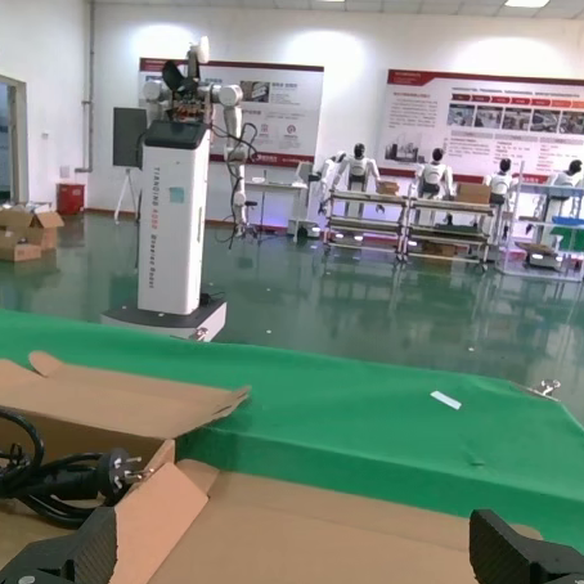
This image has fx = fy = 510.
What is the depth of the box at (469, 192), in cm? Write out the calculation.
Actual size ≈ 38.0 cm
Edge pixels: (456, 191), (491, 195)
Size in the image = √((491 - 456)² + (195 - 191)²) = 35 px
Distance from the camera = focal length × actual size / size in the image = 510 × 38.0 / 35 = 553.7 cm
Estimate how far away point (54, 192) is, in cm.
670.3
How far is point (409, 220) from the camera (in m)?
5.870
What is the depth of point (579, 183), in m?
5.702
